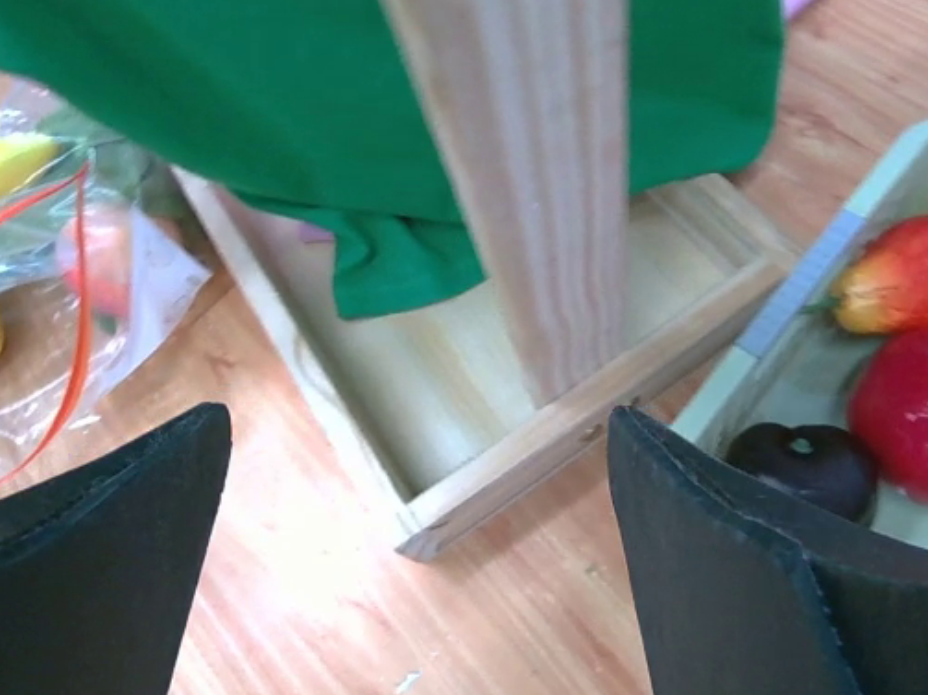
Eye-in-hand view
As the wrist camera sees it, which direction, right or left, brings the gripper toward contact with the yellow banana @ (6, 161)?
Left.
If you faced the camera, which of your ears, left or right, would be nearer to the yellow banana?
Right.
